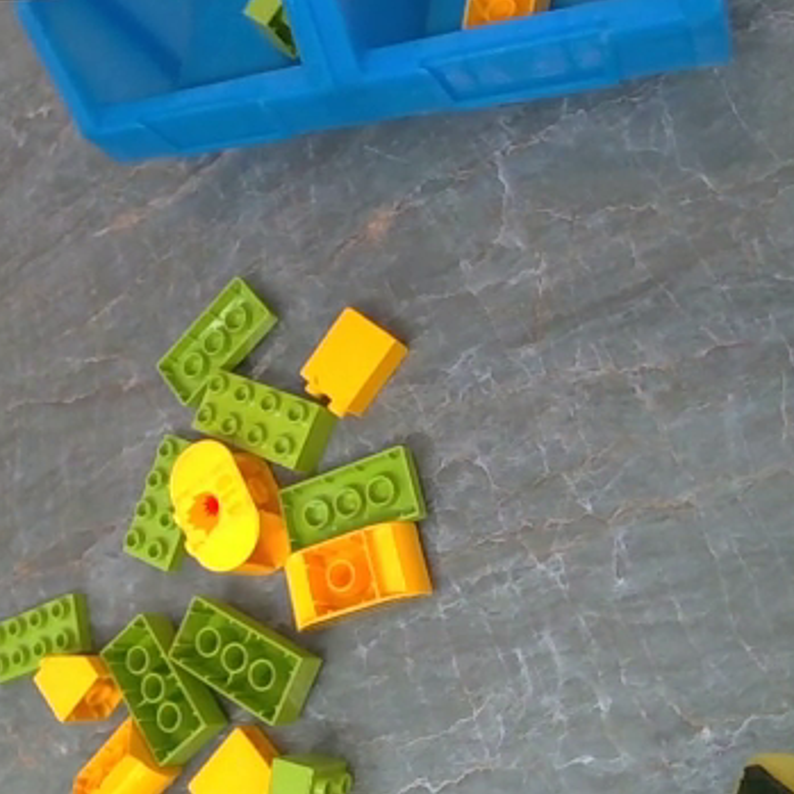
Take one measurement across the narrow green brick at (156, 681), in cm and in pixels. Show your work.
True span ~ 6.9 cm
Edge pixels: (125, 629), (197, 750)
Span in pixels = sqrt((197 - 125)**2 + (750 - 629)**2) = 141 px
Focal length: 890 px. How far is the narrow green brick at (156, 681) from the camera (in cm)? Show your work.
Distance = focal length * true span / span in pixels = 890 * 6.9 / 141 = 43.6 cm
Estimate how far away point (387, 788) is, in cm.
36.6
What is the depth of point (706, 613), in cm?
31.9
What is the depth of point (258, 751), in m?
0.383
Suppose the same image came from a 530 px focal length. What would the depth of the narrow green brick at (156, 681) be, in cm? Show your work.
Distance = focal length * true span / span in pixels = 530 * 6.9 / 141 = 25.9 cm
